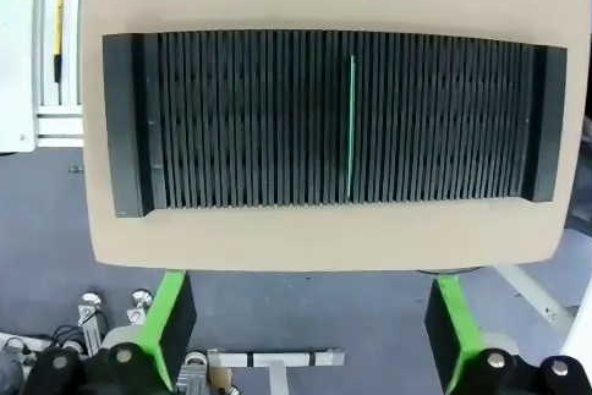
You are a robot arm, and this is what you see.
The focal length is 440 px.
Check this for me: is the rack @ (242, 120) narrower than 280 mm? Yes or no?
Answer: yes
Relative to the BCB, tell me if the rack @ (242, 120) is right or left in the image.
Answer: left
